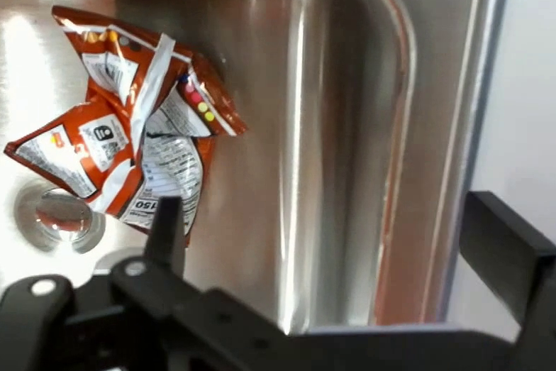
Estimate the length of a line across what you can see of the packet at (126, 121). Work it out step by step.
Real size ≈ 11.2 cm
Endpoints: (90, 207), (164, 34)
Size in pixels = √((164 - 90)² + (207 - 34)²) = 188 px
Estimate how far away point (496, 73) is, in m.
0.210
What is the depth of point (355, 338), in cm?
9.2
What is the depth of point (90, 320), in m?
0.106
